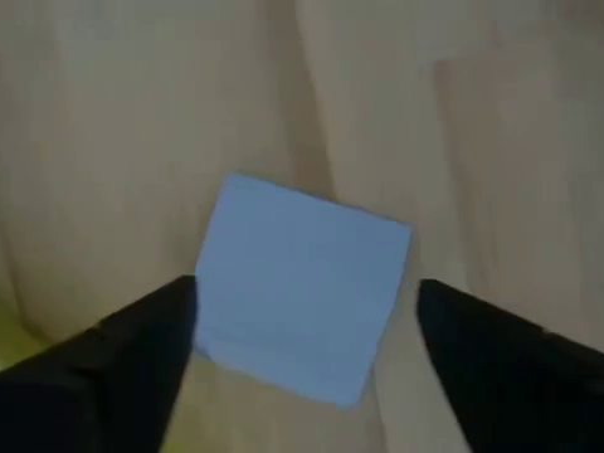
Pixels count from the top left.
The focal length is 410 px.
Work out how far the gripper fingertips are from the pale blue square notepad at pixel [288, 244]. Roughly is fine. Measured from the fingertips, the pale blue square notepad at pixel [288, 244] is 48 millimetres away.
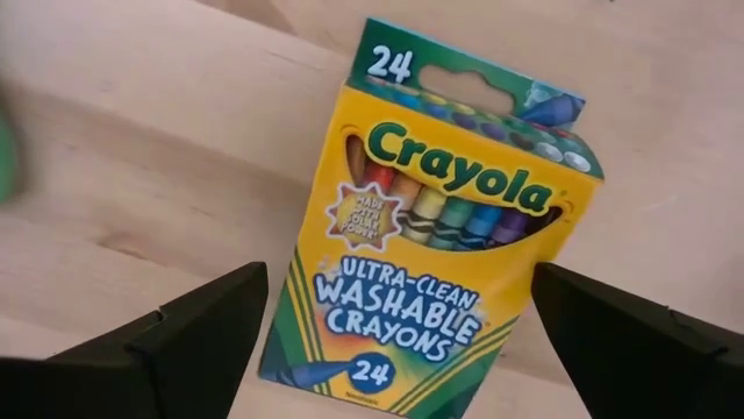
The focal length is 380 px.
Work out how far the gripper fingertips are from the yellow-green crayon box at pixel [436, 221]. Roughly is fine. Measured from the fingertips, the yellow-green crayon box at pixel [436, 221] is 19 millimetres away.
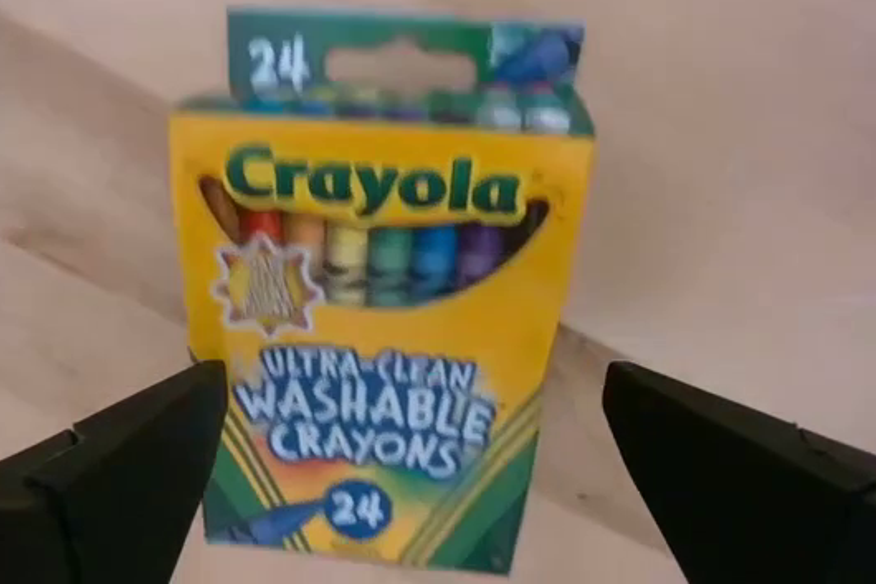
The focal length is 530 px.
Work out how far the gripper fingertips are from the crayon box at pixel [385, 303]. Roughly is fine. Measured from the fingertips, the crayon box at pixel [385, 303] is 18 millimetres away.
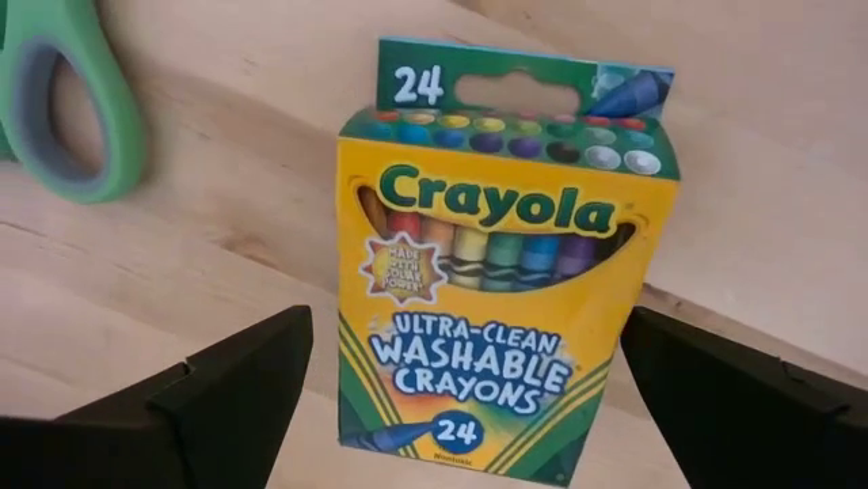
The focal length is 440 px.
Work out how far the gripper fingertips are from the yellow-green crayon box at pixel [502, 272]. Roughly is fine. Measured from the fingertips, the yellow-green crayon box at pixel [502, 272] is 20 millimetres away.
